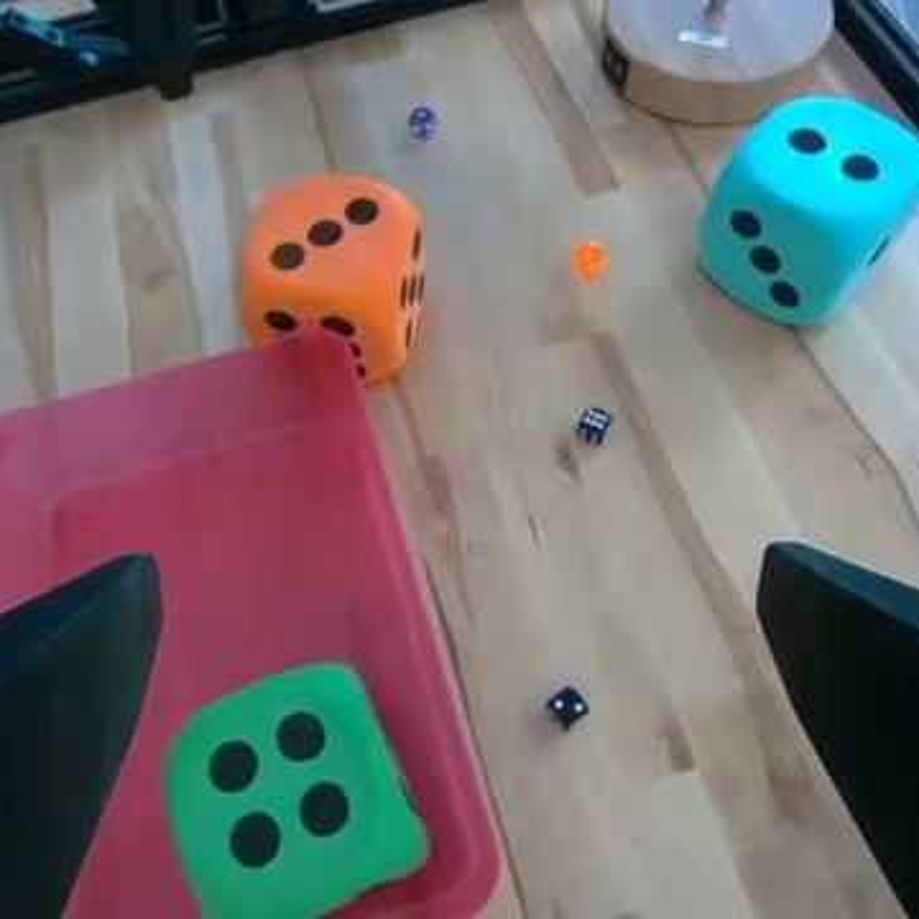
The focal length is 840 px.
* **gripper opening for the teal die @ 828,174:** 0.08 metres
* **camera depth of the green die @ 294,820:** 0.28 metres
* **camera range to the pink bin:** 0.44 metres
